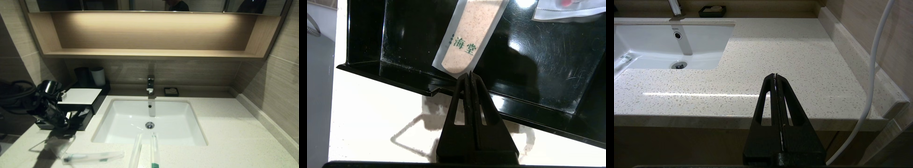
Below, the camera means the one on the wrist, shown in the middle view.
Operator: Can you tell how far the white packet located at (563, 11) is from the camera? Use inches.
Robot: 4.7
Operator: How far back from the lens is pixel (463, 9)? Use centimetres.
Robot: 13.6
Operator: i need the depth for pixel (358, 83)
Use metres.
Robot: 0.183
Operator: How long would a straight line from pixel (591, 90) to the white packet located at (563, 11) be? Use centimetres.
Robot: 7.2
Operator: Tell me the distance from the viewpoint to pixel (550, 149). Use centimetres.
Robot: 15.8
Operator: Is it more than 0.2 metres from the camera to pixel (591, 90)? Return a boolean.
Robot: False
